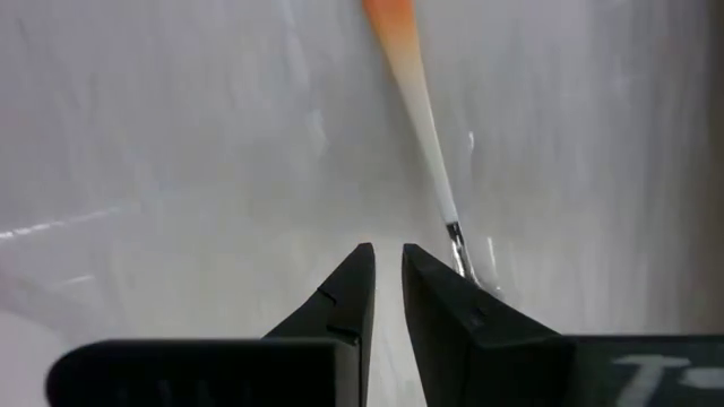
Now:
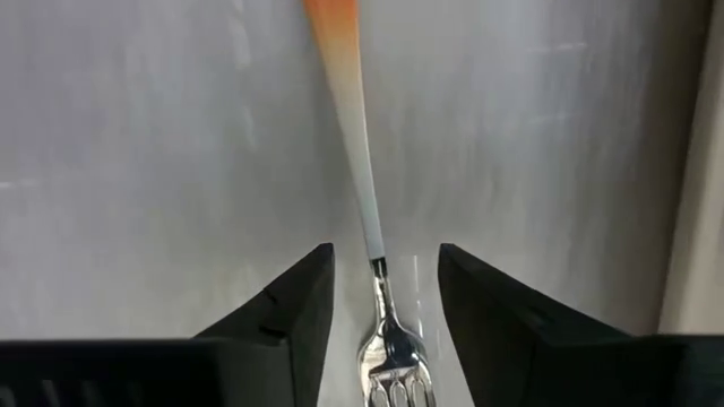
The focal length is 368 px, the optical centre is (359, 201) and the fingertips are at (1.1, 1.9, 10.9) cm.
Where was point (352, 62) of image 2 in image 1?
[417, 66]
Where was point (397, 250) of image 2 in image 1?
[470, 215]
